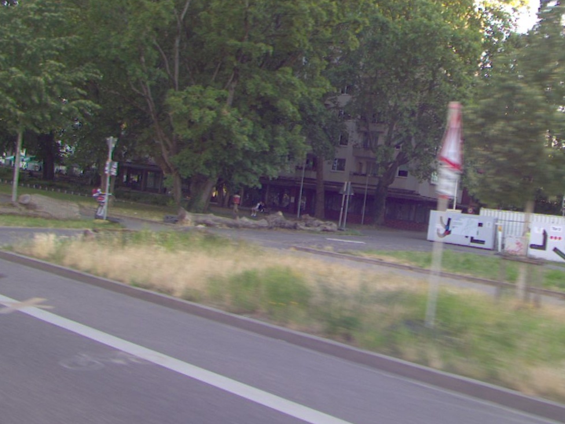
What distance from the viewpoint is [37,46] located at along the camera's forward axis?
21285 mm

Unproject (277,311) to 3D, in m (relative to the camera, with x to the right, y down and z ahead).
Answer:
(-0.06, 1.32, 7.91)

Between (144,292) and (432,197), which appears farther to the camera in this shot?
(432,197)

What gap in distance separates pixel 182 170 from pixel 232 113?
11.5 ft

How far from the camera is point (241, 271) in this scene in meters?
11.3

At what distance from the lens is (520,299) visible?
9834 millimetres

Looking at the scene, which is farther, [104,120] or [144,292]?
[104,120]

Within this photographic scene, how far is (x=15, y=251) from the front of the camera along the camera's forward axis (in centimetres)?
1191

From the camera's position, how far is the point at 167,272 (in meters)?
9.84

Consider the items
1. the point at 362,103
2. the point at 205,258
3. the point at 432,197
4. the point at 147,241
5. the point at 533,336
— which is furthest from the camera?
the point at 432,197

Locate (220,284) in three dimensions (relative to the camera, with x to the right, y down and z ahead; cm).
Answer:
(-91, 107, 906)

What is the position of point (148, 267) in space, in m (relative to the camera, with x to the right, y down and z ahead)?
(-2.23, 0.92, 10.29)

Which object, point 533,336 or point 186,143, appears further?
point 186,143

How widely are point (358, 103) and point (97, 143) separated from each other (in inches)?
715

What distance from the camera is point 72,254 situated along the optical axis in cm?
1117

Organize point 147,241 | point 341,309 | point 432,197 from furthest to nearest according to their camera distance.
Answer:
point 432,197
point 147,241
point 341,309

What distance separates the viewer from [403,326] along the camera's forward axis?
6.59 meters

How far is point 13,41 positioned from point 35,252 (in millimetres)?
12399

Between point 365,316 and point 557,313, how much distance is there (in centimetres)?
395

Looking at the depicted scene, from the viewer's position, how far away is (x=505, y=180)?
9.26 meters

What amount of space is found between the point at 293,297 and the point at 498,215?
31.7m

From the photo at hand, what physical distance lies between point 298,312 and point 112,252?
549cm

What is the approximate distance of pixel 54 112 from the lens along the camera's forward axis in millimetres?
21798
